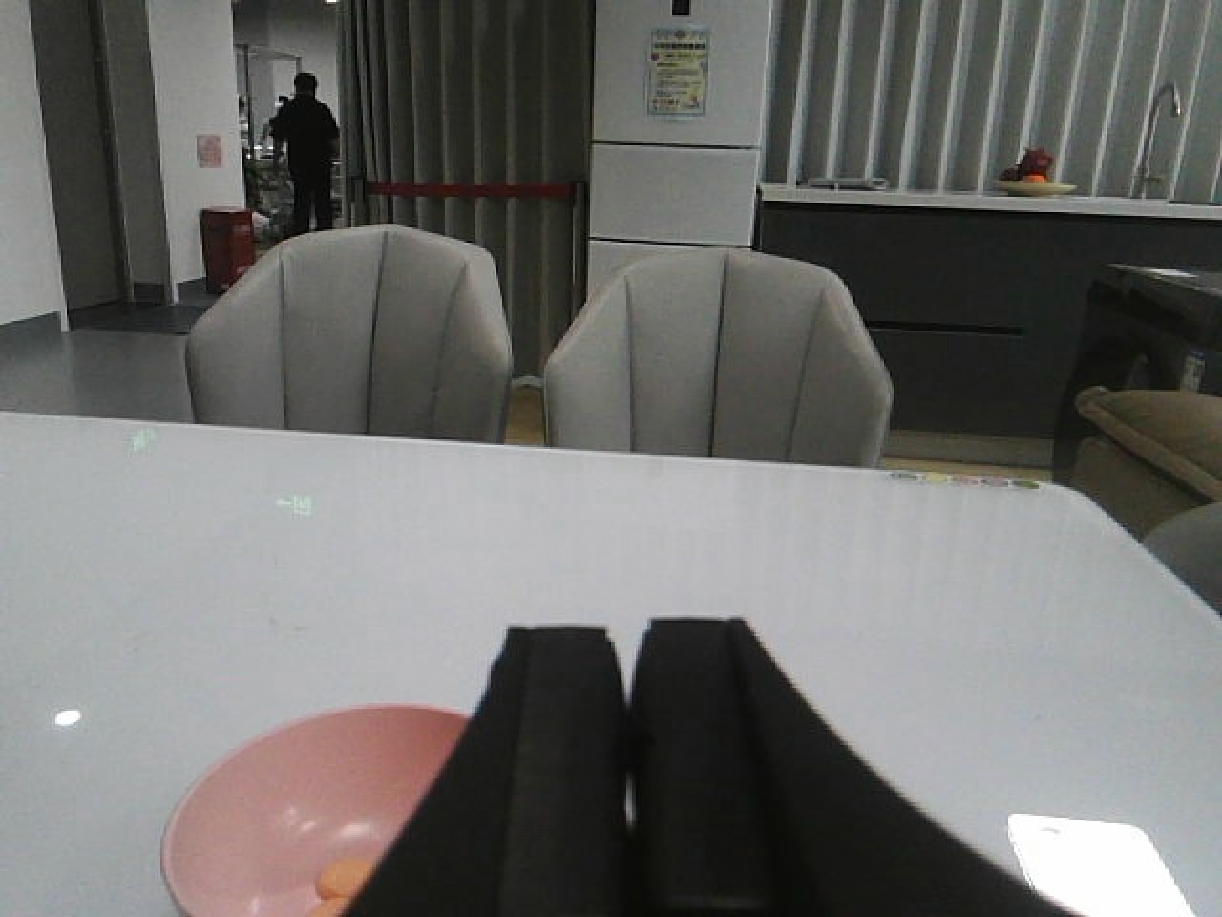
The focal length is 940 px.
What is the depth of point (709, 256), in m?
1.42
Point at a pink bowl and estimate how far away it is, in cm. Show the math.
Position in the image: (319, 791)
Edges: (263, 736), (357, 857)
Apparent span = √((357 - 263)² + (857 - 736)²) = 153 px
Physical span ≈ 6.4 cm
Distance = focal length × physical span / apparent span = 940 × 6.4 / 153 = 39.3 cm
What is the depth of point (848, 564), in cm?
71.1
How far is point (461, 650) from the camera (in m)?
0.57
